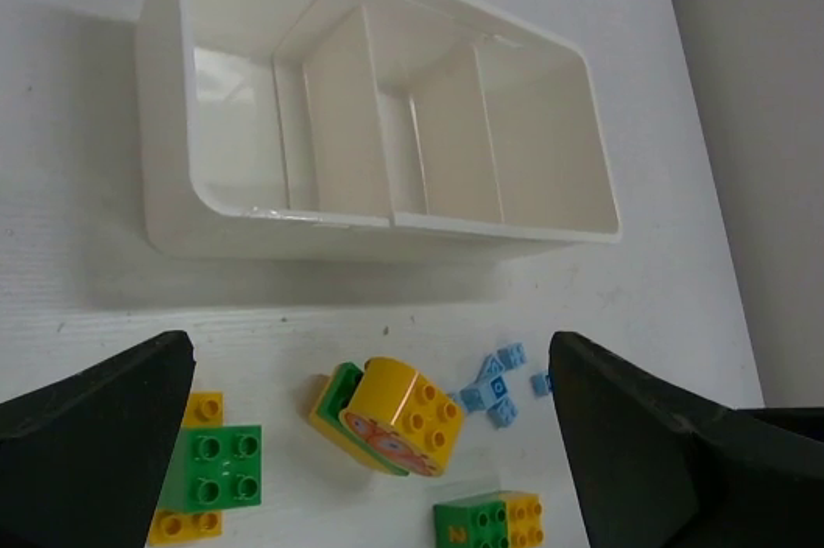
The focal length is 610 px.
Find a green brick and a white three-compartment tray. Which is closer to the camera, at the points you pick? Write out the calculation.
Green brick: pixel (214, 472), depth ≈ 23.3 cm
White three-compartment tray: pixel (341, 109), depth ≈ 34.1 cm
Compare the depths: 23.3 < 34.1
Closer to the camera: green brick
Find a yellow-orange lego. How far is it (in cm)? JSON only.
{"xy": [525, 509], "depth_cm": 37.2}
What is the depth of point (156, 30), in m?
0.27
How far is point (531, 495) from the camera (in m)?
0.39
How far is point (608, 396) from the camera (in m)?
0.11
